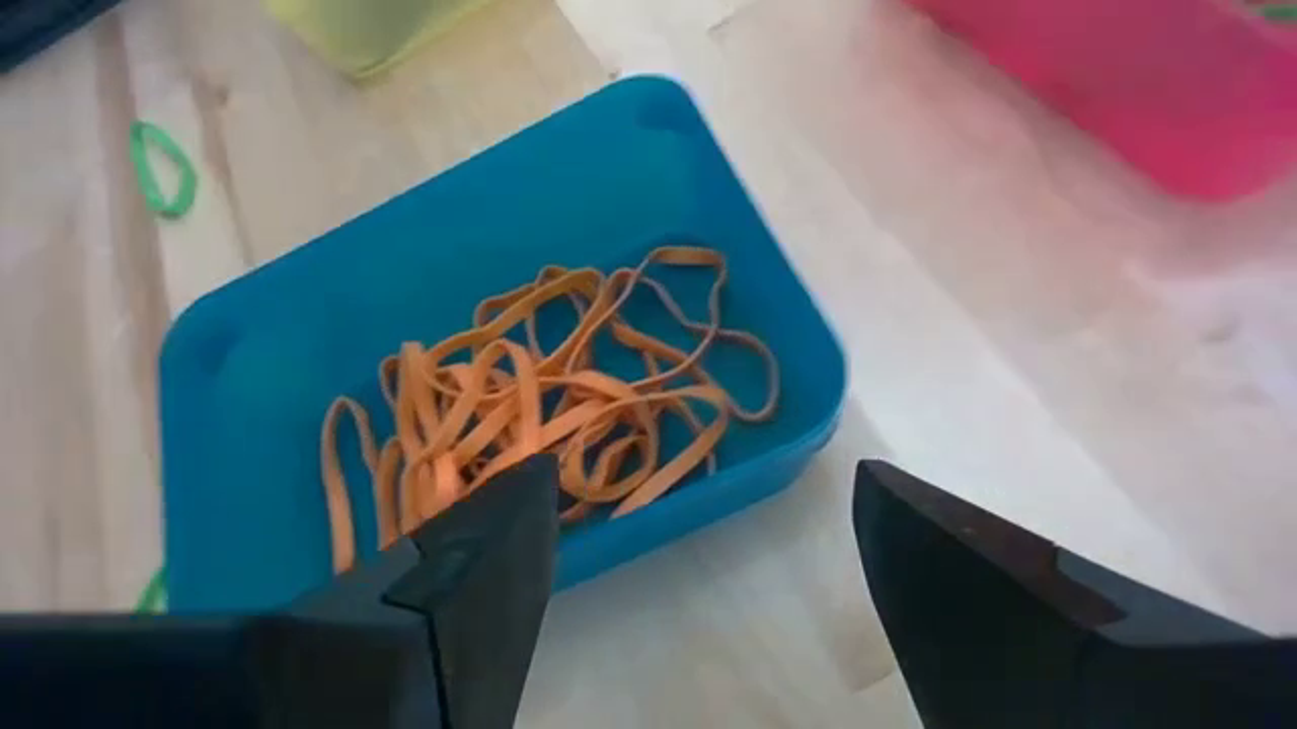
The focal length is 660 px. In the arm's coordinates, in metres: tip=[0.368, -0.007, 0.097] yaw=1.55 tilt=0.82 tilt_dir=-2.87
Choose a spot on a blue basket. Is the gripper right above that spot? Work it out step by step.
Blue basket: at (611, 183)
Spot straight below the gripper: (790, 563)
Gap right in the picture ≈ -0.046 m
Gap up in the picture ≈ 0.124 m
Picture right, in the arm's axes = (cos(yaw), sin(yaw)) = (cos(1.55), sin(1.55)) = (0.021, 1.000)
Picture up, in the arm's axes = (-sin(yaw), cos(yaw)) = (-1.000, 0.021)
Move = gap right * picture right + gap up * picture up = -0.046 * (0.021, 1.000) + 0.124 * (-1.000, 0.021) = (-0.125, -0.043) m
New position = tip + move = (0.368, -0.007) + (-0.125, -0.043) = (0.243, -0.050) m
Distance to move = sqrt((-0.125)^2 + (-0.043)^2) = 0.132 m
Lined up (within 0.02 m)? 0.132 >= 0.02, so no
